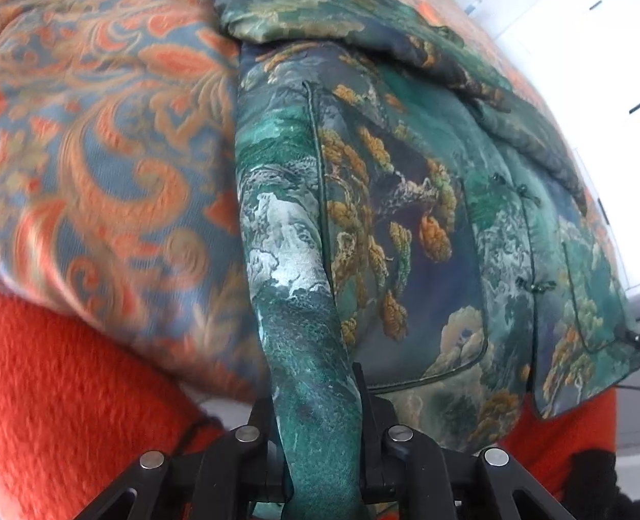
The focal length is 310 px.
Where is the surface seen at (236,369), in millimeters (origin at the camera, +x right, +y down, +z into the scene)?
(-36, 46, 124)

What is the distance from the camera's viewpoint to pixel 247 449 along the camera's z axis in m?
0.065

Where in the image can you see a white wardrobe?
(629, 57)

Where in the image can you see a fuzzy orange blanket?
(67, 404)

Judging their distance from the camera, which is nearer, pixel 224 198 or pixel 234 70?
pixel 224 198

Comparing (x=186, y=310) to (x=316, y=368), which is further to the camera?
(x=186, y=310)

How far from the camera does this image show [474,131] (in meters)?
0.258

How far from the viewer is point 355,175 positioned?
151 millimetres

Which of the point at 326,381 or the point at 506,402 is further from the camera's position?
the point at 506,402

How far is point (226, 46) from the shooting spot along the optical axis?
19.8 cm

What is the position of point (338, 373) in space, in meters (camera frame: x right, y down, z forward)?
(0.005, 0.031, 0.082)

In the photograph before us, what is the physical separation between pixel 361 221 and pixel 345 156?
0.123ft

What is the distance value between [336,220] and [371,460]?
9.3 cm

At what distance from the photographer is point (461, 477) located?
57mm

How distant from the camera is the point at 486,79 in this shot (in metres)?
0.306

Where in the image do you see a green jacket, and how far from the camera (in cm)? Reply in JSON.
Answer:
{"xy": [399, 241], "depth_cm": 15.5}

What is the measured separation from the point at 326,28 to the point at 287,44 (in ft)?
0.142

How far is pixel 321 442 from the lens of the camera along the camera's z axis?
0.227 ft

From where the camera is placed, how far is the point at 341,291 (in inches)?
4.82

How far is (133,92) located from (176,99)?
2.8 cm
